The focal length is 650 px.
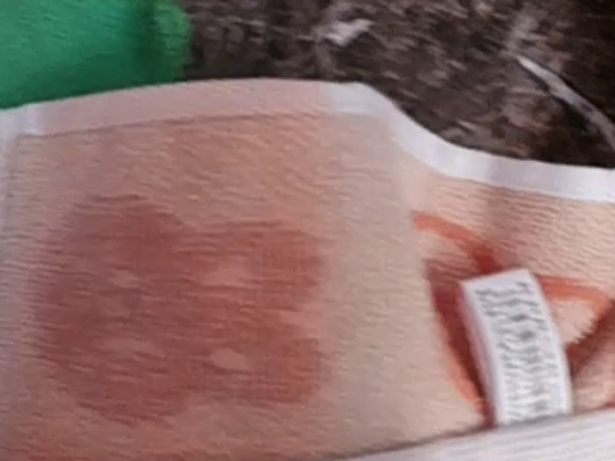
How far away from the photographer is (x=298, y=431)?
10.3 cm

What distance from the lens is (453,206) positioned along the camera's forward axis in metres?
0.126

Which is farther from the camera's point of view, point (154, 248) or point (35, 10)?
point (35, 10)

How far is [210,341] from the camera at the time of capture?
107 millimetres

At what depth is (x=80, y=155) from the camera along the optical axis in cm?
11.7

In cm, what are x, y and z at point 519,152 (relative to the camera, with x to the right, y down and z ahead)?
(4.7, -1.7, 13.8)

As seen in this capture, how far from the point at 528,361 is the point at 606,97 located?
0.066 m

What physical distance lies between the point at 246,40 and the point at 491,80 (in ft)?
0.181

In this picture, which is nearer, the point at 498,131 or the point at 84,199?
the point at 84,199

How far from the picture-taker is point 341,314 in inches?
4.28

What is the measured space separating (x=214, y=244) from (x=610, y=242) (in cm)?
7.8

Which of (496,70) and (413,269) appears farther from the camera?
(496,70)

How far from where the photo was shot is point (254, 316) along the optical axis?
0.355 ft

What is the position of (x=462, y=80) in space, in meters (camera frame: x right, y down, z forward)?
(0.035, -0.033, 0.138)

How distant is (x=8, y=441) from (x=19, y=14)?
9.5 cm

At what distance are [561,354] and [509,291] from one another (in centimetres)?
1.6

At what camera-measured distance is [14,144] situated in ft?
0.391

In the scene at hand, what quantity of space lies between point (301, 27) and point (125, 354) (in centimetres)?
8.0

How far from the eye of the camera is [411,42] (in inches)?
5.45

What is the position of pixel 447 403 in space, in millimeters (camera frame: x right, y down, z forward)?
(24, 30, 109)

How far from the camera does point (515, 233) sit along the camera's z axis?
124 mm
